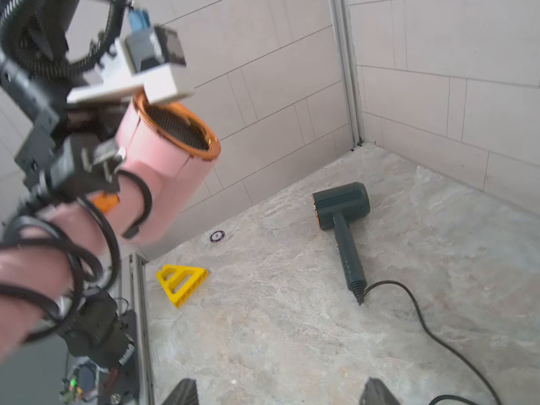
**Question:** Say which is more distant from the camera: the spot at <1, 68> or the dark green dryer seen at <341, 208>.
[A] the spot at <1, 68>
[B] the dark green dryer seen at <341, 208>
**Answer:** B

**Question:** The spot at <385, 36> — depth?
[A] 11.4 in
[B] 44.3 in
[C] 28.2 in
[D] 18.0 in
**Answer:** C

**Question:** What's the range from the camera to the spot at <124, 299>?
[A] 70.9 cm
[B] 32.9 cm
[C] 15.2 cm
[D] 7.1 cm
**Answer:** A

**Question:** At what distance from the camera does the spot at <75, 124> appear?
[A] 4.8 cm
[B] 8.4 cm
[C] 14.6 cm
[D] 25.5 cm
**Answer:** D

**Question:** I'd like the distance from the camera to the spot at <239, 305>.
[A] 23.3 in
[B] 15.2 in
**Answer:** A

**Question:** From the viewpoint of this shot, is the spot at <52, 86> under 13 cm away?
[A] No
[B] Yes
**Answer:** A

